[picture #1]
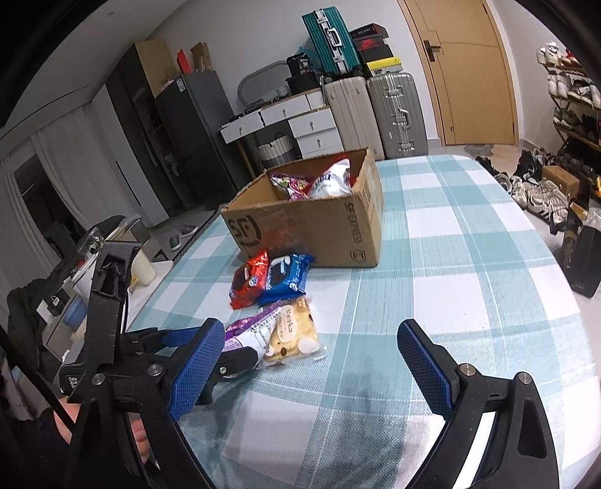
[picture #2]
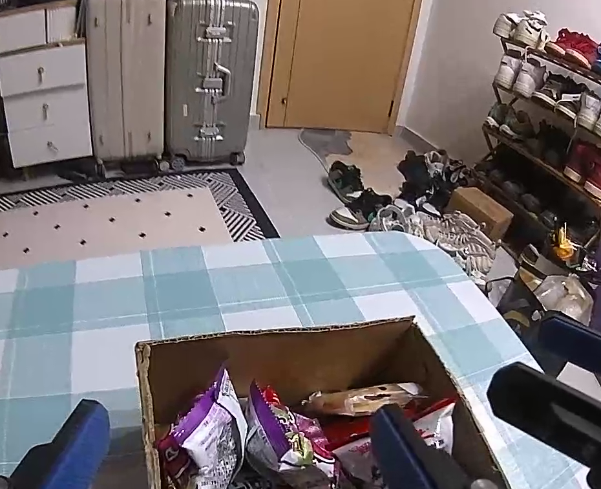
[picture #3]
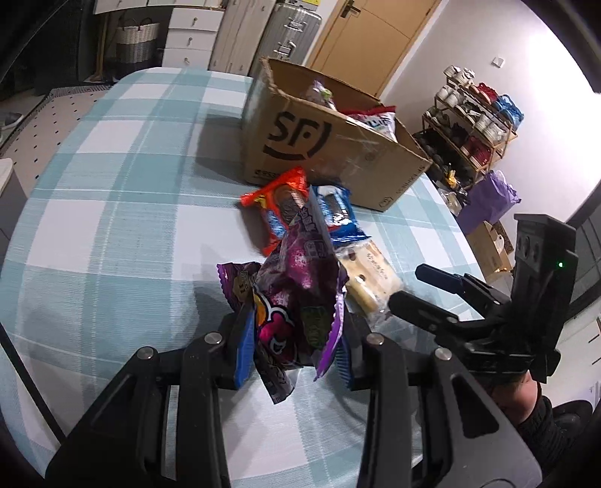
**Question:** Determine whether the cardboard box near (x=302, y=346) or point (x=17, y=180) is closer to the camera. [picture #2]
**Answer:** When the cardboard box near (x=302, y=346) and point (x=17, y=180) are compared by distance to the camera, the closer is the cardboard box near (x=302, y=346).

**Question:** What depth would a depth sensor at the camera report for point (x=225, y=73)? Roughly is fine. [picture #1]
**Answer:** The camera depth at point (x=225, y=73) is 1644 mm.

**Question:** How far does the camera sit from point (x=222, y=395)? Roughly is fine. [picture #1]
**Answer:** Along the camera's viewing axis, point (x=222, y=395) is 196 mm out.

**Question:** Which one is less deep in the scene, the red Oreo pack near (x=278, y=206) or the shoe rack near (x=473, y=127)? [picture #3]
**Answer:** Of the red Oreo pack near (x=278, y=206) and the shoe rack near (x=473, y=127), the camera is closer to the red Oreo pack.

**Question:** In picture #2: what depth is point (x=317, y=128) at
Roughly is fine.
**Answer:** The photo places point (x=317, y=128) at a depth of 2329 mm.

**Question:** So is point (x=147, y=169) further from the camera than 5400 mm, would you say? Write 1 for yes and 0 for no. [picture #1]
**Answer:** 0

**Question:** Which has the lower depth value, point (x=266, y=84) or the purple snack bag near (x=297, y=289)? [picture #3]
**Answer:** Of point (x=266, y=84) and the purple snack bag near (x=297, y=289), nearest the camera position is the purple snack bag near (x=297, y=289).

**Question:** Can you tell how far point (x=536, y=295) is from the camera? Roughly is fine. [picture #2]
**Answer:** Point (x=536, y=295) sits 969 mm from the camera.

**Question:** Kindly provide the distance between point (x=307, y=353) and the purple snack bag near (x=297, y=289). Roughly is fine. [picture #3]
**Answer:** The segment joining point (x=307, y=353) and the purple snack bag near (x=297, y=289) has a length of 31 mm.

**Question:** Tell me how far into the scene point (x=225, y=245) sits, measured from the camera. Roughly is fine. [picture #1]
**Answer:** The photo places point (x=225, y=245) at a depth of 456 mm.

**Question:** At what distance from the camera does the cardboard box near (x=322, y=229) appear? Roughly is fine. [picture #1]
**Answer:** The camera's distance to the cardboard box near (x=322, y=229) comes out to 253 mm.

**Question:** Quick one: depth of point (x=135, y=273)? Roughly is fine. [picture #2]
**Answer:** In camera coordinates, point (x=135, y=273) has a depth of 411 mm.

